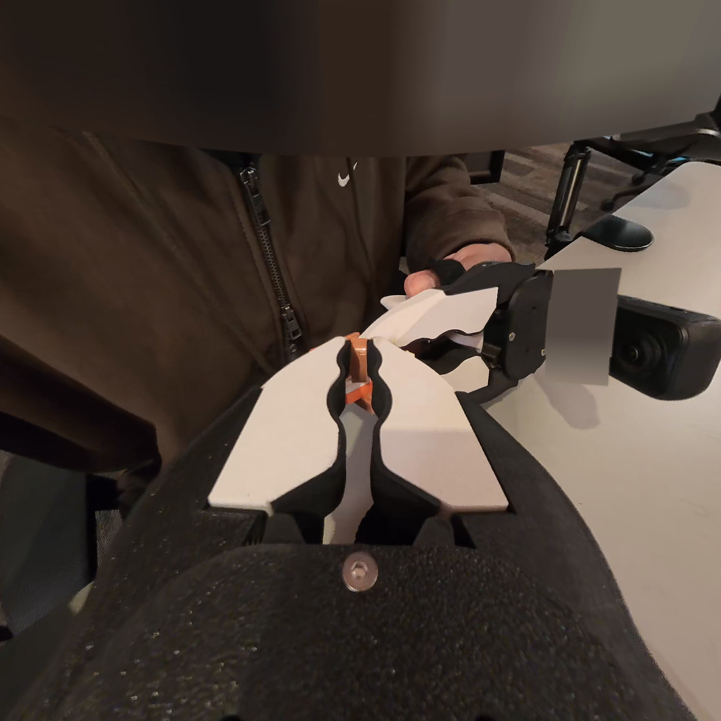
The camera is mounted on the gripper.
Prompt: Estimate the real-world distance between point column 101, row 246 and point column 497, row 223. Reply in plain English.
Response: A string stretched from point column 101, row 246 to point column 497, row 223 would measure 29.1 cm.

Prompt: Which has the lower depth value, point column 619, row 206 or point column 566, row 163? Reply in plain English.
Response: Looking at point column 619, row 206 and point column 566, row 163, what sits nearer the lens is point column 566, row 163.

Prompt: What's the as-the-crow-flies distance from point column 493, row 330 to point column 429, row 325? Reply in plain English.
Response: The real-world distance between point column 493, row 330 and point column 429, row 325 is approximately 6.3 cm.

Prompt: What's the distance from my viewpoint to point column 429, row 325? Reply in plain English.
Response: Relative to the camera, point column 429, row 325 sits at a depth of 17.0 cm.

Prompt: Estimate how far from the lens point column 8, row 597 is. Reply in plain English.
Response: The estimated depth of point column 8, row 597 from the camera is 29.8 cm.

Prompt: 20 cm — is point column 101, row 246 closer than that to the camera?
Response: yes

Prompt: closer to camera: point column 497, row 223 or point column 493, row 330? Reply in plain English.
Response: Looking at point column 497, row 223 and point column 493, row 330, what sits nearer the lens is point column 493, row 330.

